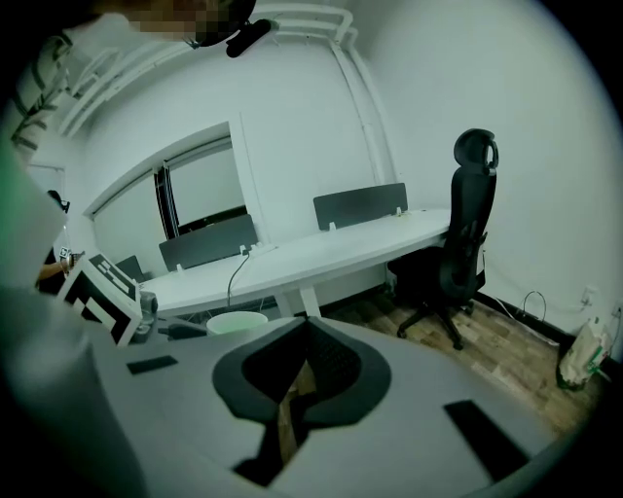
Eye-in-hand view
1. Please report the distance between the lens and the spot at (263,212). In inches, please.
39.9in
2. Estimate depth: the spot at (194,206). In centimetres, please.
106.3cm
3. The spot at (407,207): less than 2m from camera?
Yes
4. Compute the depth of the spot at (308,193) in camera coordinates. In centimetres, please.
105.2cm
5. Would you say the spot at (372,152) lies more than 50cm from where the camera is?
Yes
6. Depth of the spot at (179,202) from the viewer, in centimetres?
102.7cm
